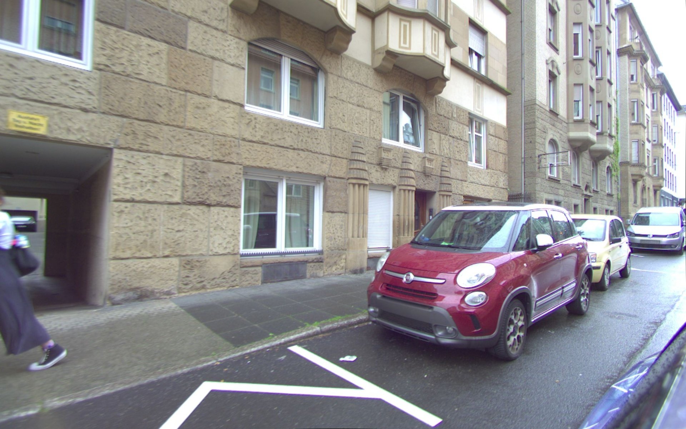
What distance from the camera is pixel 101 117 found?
17.1 feet

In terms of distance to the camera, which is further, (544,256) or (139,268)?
(139,268)

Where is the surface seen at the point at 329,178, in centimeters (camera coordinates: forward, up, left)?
(802, 70, 20)

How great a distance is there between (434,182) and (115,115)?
8.24 m

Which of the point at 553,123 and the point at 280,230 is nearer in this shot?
the point at 280,230

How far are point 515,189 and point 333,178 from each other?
39.8 ft

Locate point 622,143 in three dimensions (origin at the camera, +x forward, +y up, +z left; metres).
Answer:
(26.00, 4.70, -20.79)

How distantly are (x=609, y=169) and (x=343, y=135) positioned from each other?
24.1 metres

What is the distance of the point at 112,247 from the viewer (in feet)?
17.4

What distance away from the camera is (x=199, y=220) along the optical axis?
6140 millimetres

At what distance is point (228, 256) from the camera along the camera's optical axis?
6.47m

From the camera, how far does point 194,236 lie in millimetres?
6074

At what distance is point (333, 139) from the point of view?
8101 millimetres

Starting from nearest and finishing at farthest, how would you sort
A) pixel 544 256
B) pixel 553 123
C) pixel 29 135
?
pixel 544 256, pixel 29 135, pixel 553 123

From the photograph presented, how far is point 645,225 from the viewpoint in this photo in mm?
14081

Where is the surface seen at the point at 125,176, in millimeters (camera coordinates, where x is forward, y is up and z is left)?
(5398, 492, 3247)

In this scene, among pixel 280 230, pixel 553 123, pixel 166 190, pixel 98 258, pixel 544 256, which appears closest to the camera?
pixel 544 256

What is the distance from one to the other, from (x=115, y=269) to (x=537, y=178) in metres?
16.5

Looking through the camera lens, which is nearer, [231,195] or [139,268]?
[139,268]

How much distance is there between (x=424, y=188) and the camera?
1060cm

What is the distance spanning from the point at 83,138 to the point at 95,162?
2.10 m

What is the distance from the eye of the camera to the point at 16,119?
4.61 metres

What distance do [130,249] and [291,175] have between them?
3317mm
